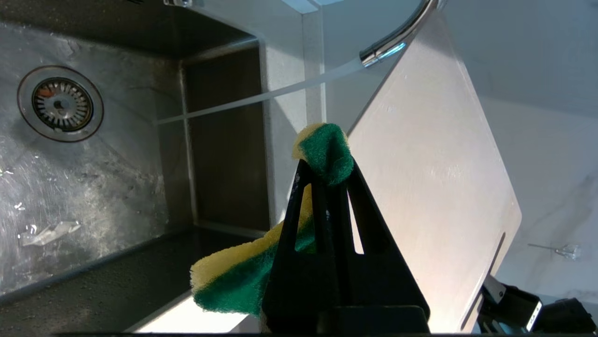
In this photo, of the spout at (x=380, y=50) and point (x=18, y=157), the more distant one is point (x=18, y=157).
A string stretched from the spout at (x=380, y=50) to point (x=158, y=107) would measure 482 millimeters.
In this image, the depth of point (x=250, y=156) is roughly 632 millimeters.
